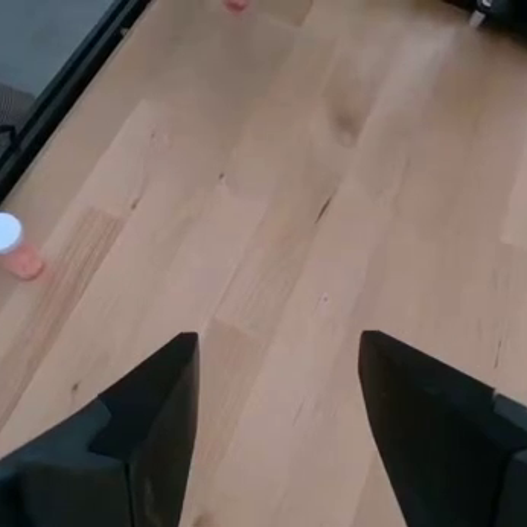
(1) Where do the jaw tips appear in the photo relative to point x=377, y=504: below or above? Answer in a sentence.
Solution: In the photo, the jaw tips are above point x=377, y=504.
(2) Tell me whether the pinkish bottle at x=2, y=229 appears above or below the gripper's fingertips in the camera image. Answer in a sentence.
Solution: The pinkish bottle at x=2, y=229 appears above the gripper's fingertips in the camera image.
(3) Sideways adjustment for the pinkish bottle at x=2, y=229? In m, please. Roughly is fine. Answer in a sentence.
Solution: With respect to the gripper tips, the lateral displacement of the pinkish bottle at x=2, y=229 is 0.17 m left.
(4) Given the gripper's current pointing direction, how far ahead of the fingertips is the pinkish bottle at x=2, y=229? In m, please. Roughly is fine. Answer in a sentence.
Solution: Along the tool axis, the pinkish bottle at x=2, y=229 sits beyond the tool tip by 0.21 m.
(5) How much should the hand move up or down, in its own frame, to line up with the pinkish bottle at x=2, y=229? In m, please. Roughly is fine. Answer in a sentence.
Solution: The TCP, moving up or down in the gripper frame to center on the pinkish bottle at x=2, y=229, needs to go 0.03 m down.
